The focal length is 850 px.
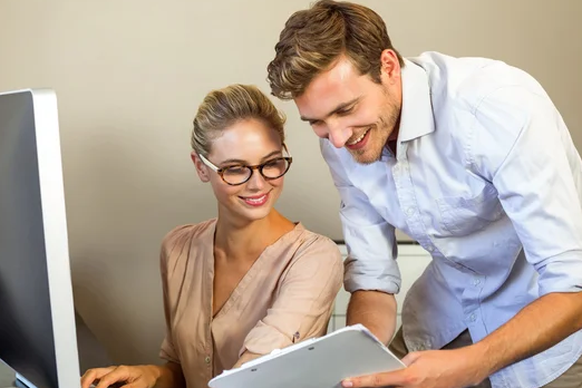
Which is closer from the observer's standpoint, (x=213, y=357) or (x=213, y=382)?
(x=213, y=382)

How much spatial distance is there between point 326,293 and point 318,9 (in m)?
0.57

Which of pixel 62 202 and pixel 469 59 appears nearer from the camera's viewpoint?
pixel 62 202

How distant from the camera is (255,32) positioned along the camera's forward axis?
8.58ft

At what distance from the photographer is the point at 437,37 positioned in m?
2.75

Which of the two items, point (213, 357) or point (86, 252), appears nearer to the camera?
point (213, 357)

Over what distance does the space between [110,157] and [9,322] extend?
1.36 metres

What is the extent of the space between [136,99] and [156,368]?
1.04 meters

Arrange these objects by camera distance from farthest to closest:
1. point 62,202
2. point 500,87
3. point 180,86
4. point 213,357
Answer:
point 180,86
point 213,357
point 500,87
point 62,202

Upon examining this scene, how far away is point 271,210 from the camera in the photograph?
188cm

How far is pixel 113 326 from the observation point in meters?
2.72

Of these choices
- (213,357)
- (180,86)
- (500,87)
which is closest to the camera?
(500,87)

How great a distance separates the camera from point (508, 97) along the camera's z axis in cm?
152

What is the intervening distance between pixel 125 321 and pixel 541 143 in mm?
1655

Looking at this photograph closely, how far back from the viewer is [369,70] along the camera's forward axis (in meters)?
1.62

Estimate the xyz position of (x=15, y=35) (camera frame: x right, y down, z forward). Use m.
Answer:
(-0.81, -0.47, 2.51)

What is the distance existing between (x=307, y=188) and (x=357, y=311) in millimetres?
977

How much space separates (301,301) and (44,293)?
2.23ft

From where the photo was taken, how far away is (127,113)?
258 centimetres

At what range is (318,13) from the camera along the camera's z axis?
164cm

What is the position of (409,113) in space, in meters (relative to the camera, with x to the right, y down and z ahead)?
(0.24, -0.16, 1.68)

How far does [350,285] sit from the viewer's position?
1.90 metres

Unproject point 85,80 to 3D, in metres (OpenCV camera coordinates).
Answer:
(-0.62, -0.34, 2.55)
